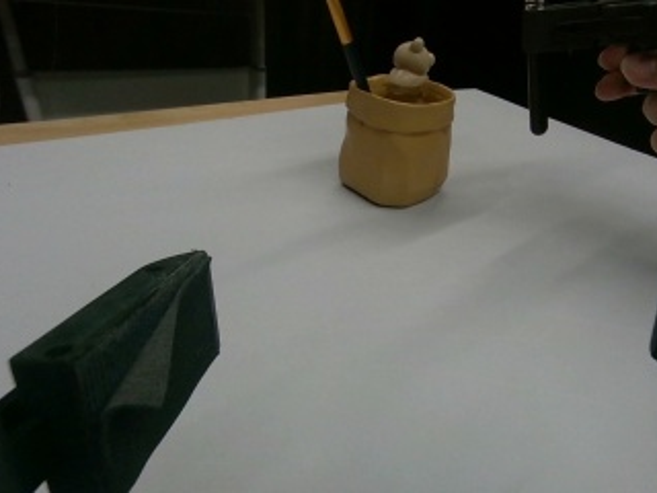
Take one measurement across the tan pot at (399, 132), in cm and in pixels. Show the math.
Physical size ≈ 7.4 cm
Opposite edges: (388, 206), (401, 102)
Apparent size = √((401 - 388)² + (206 - 102)²) = 105 px
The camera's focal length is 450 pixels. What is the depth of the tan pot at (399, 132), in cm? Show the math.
Depth = focal length · physical size / apparent size = 450 · 7.4 / 105 = 31.7 cm
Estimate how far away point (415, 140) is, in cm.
29.8
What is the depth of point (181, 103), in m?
1.635
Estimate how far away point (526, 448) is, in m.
0.180
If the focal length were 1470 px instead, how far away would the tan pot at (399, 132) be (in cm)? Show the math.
Depth = focal length · physical size / apparent size = 1470 · 7.4 / 105 = 103.6 cm
